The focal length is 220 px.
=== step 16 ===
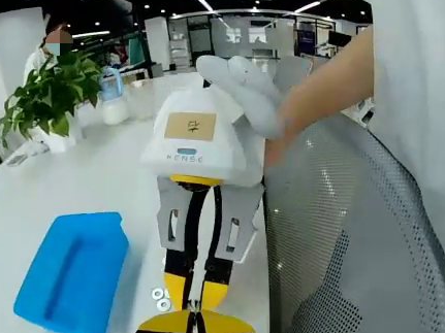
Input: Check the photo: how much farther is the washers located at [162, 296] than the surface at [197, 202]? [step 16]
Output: 31 millimeters.
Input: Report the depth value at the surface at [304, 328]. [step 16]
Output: 178 millimeters.
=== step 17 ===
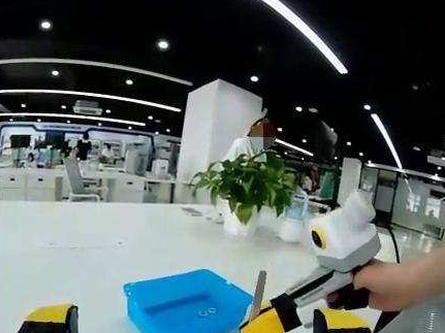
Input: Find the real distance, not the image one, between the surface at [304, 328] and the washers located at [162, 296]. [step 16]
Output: 169 millimeters.
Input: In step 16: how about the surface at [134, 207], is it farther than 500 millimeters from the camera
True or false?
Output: False.
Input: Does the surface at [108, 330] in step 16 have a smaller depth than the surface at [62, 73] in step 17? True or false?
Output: True.
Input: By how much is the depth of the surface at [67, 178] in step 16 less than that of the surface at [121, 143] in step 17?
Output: 4372 millimeters.
